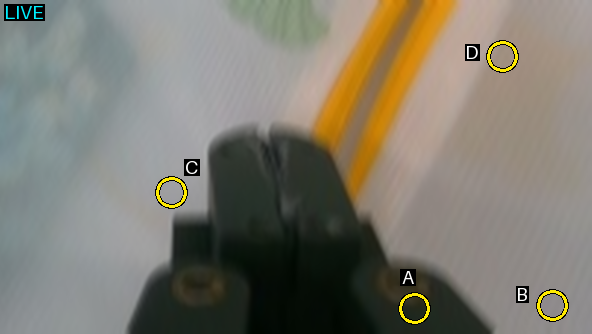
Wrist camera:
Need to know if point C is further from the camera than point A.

yep

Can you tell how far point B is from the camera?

4.4 in

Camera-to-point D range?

5.3 in

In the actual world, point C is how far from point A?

2.7 in

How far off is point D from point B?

2.0 in

